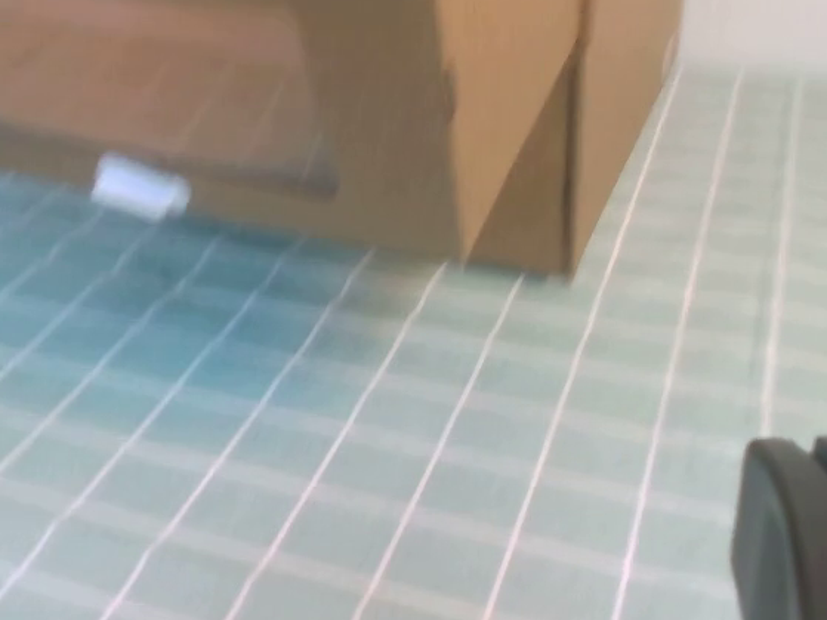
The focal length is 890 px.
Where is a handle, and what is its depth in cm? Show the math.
Pixel: (141, 187)
Endpoints: (95, 175), (187, 204)
Span in the image = √((187 - 95)² + (204 - 175)²) = 96 px
True span ≈ 3.7 cm
Distance from the camera = focal length × true span / span in the image = 890 × 3.7 / 96 = 34.3 cm
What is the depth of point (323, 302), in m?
0.51
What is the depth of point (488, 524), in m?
0.38
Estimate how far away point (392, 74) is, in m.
0.27
